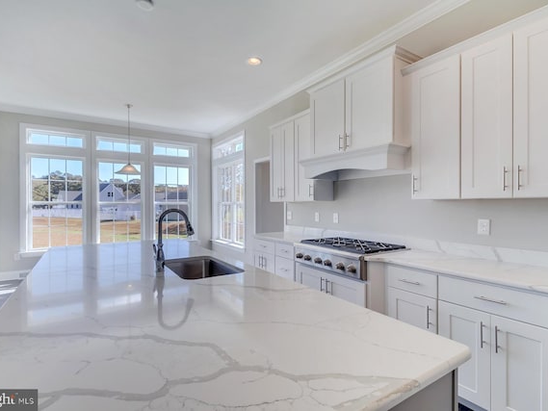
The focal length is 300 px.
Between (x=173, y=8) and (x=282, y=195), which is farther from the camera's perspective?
(x=282, y=195)

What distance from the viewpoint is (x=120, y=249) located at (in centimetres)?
252

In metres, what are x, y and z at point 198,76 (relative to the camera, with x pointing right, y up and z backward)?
(-0.94, 1.62, -3.75)

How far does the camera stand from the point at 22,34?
284cm

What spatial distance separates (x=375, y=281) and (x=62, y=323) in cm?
193

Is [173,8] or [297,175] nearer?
[173,8]

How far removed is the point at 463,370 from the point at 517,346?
367 millimetres

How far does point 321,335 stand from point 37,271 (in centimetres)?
176

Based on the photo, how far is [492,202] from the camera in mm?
2098

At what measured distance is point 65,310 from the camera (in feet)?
3.67

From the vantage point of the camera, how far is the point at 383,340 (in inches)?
33.4

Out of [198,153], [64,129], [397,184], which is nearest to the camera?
[397,184]

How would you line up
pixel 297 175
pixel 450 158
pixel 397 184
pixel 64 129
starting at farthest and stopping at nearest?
pixel 64 129
pixel 297 175
pixel 397 184
pixel 450 158

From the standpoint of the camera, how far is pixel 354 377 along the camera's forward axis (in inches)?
26.4

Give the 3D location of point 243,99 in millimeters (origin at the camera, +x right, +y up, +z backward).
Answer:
(-468, 1625, -4576)

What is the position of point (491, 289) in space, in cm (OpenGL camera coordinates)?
(121, -47, -164)

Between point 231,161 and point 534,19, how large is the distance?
16.2ft

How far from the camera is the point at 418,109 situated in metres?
2.29

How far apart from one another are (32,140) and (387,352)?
6.54m

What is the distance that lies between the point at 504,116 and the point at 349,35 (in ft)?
5.34

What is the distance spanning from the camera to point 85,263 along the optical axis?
1.99 metres

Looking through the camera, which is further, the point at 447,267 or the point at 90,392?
the point at 447,267

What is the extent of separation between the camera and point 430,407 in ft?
2.48
